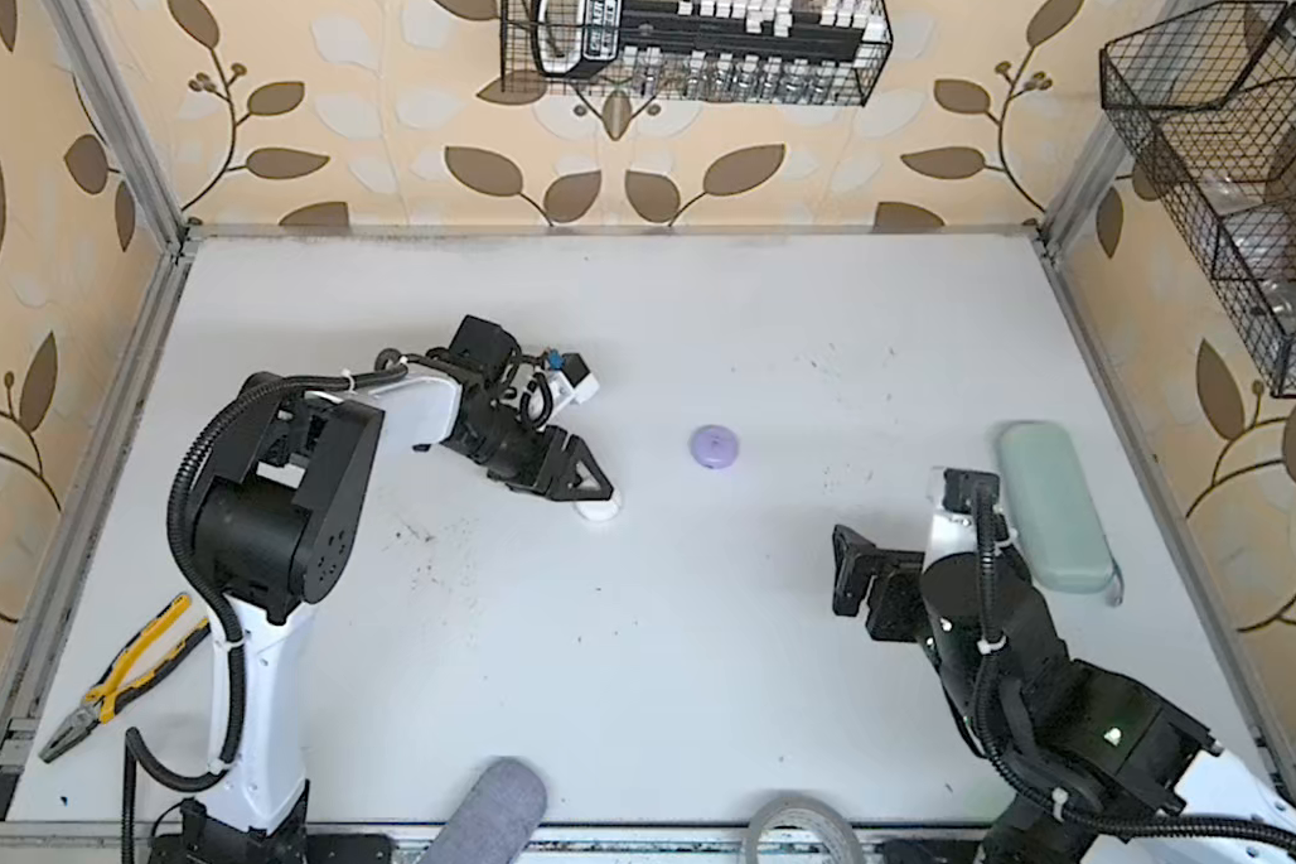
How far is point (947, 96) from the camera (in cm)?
110.3
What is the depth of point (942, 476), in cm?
69.2
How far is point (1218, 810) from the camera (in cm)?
51.1
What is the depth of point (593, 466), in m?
0.917
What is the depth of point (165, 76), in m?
1.096
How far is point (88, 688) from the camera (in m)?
0.855
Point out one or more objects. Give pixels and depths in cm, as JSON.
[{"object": "purple earbud charging case", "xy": [714, 447], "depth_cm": 100.0}, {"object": "grey fabric glasses case", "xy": [492, 821], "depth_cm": 75.2}]
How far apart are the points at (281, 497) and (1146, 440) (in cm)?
99.6
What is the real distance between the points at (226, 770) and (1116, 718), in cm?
56.1
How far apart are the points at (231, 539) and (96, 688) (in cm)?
41.7
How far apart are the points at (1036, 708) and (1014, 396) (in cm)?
56.2
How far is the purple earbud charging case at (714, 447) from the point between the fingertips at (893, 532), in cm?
24.4
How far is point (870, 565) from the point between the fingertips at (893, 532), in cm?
9.7
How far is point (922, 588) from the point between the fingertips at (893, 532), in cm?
19.8
